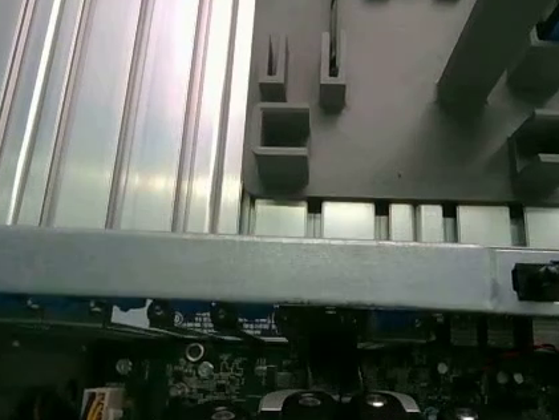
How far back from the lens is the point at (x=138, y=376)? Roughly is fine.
Roughly 27 cm from the viewpoint.
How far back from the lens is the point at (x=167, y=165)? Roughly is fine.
Roughly 32 cm from the viewpoint.
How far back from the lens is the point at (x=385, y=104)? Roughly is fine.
Roughly 32 cm from the viewpoint.
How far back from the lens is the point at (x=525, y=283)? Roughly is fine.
Roughly 12 cm from the viewpoint.
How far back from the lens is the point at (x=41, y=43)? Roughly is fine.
Roughly 35 cm from the viewpoint.
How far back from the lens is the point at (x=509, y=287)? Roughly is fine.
Roughly 12 cm from the viewpoint.
